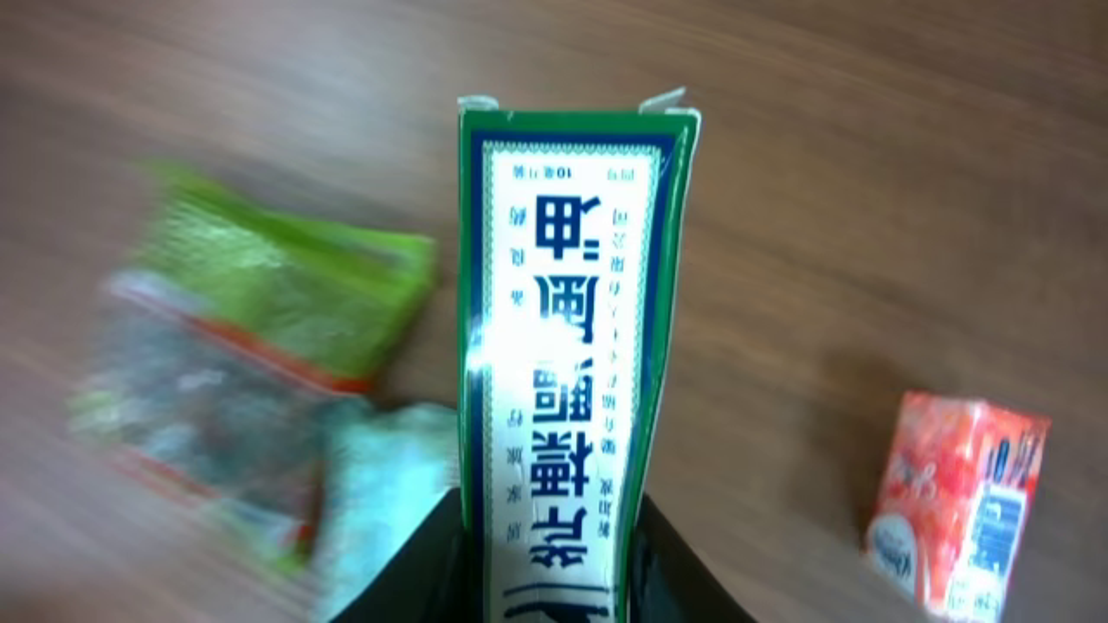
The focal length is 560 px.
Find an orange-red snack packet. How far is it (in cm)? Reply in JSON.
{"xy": [959, 483], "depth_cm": 18.4}
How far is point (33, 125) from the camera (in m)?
0.310
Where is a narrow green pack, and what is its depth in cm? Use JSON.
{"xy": [575, 175], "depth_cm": 6.8}
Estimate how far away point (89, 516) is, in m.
0.289
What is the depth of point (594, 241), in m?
0.069
